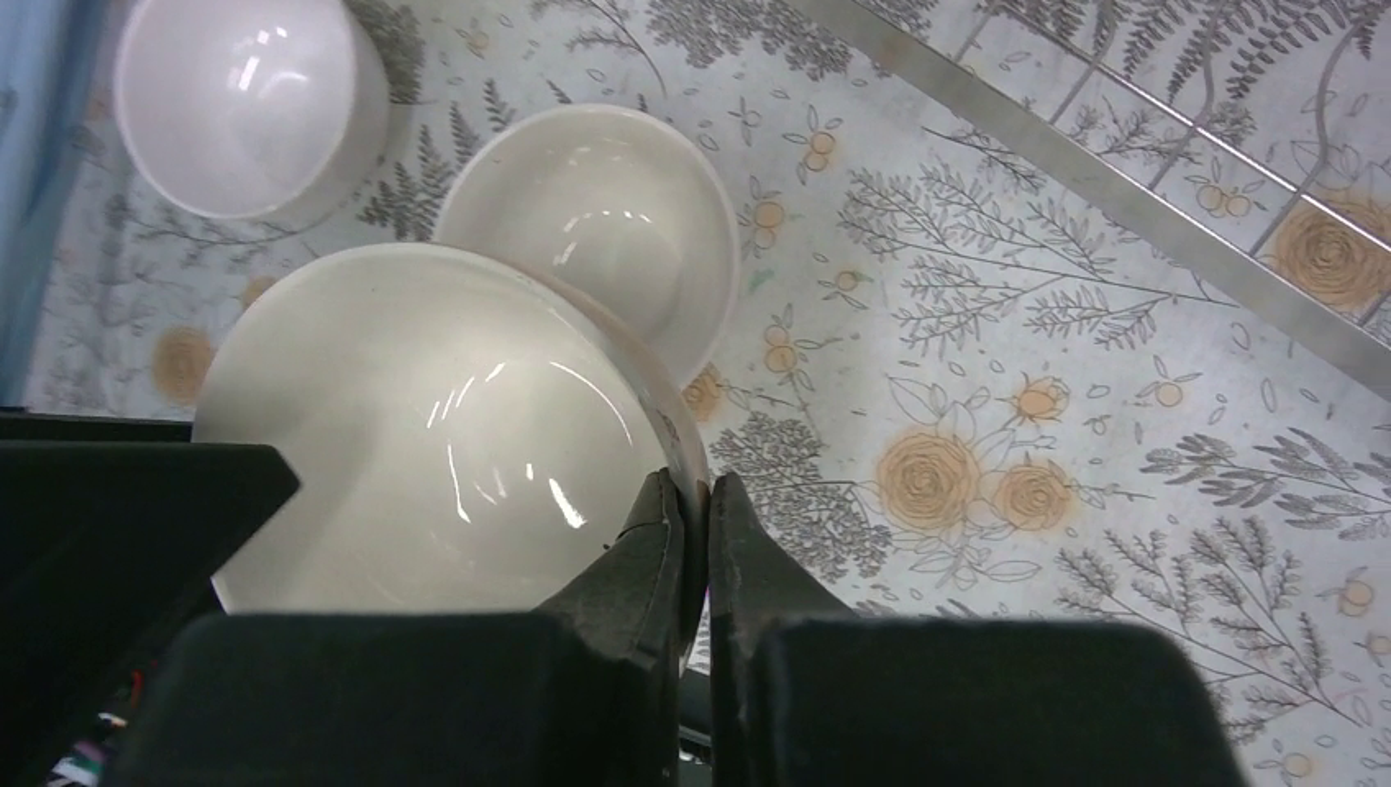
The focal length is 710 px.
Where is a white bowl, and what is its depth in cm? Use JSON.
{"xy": [586, 200], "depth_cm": 30.2}
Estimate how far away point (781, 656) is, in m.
0.033
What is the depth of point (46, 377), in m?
0.364
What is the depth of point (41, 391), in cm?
36.5
